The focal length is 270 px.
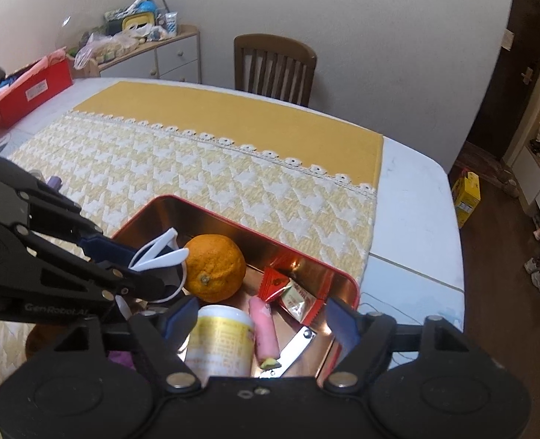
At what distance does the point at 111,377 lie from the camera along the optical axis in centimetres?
4.8

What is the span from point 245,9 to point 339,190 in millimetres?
1079

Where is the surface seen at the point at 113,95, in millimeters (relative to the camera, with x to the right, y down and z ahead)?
(-375, -308, 540)

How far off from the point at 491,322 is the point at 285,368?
1.420 metres

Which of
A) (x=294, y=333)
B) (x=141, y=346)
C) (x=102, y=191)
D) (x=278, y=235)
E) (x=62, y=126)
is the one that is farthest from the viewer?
(x=62, y=126)

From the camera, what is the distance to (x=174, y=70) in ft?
3.417

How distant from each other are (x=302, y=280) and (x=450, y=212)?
0.899ft

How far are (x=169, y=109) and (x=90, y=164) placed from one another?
0.189 meters

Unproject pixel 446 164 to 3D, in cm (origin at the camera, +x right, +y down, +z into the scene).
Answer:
(81.3, -26.7, 106.6)

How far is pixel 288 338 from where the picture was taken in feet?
0.663

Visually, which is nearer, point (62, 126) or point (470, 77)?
point (62, 126)

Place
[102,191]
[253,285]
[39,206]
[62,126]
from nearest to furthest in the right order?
[39,206] < [253,285] < [102,191] < [62,126]

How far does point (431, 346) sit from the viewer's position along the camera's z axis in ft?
0.210

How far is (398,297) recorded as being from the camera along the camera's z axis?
0.245 meters

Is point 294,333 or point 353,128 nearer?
point 294,333

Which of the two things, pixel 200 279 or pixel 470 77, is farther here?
pixel 470 77

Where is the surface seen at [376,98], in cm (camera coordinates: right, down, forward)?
(45.0, -51.3, 102.1)

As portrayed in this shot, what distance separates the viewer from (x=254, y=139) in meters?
0.404

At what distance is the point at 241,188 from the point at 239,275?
15.3 centimetres

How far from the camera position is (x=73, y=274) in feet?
0.357

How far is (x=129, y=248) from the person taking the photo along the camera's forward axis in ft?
0.574

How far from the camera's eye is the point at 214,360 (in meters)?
0.147

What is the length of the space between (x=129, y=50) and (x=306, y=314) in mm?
1071
